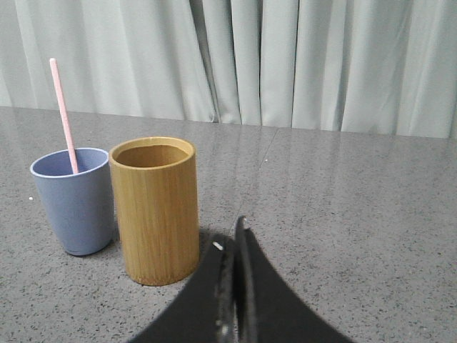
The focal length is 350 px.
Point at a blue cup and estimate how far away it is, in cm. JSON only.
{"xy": [76, 200], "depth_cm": 36.1}
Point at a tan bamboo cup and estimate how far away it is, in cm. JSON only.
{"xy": [153, 168], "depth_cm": 30.6}
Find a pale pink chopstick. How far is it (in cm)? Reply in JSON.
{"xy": [53, 62], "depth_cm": 40.7}
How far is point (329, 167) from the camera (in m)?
0.610
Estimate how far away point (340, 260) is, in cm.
38.6
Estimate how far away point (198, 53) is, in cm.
79.2
